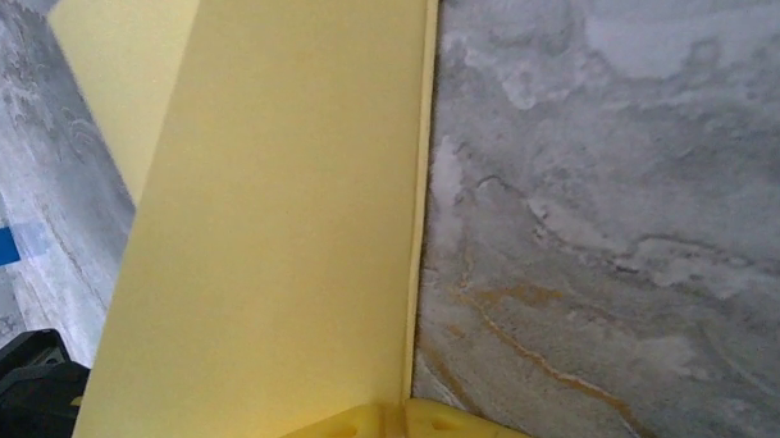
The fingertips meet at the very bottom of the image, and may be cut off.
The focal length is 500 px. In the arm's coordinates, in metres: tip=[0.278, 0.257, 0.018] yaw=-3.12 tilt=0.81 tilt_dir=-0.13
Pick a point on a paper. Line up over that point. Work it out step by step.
Paper: pixel (261, 319)
Spot straight below the gripper: (395, 425)
Offset right in the picture ≈ -0.030 m
Offset up in the picture ≈ 0.015 m
Picture right, in the arm's axes = (cos(yaw), sin(yaw)) = (cos(-3.12), sin(-3.12)) = (-1.000, -0.022)
Picture up, in the arm's axes = (-sin(yaw), cos(yaw)) = (0.022, -1.000)
Move = offset right · picture right + offset up · picture up = -0.030 · (-1.000, -0.022) + 0.015 · (0.022, -1.000) = (0.030, -0.014) m
New position = tip + move = (0.278, 0.257) + (0.030, -0.014) = (0.308, 0.243) m
Length of the move = √(0.030² + (-0.014)²) = 0.033 m
Lined up before moving (within 0.02 m)? 0.033 ≥ 0.02, so no
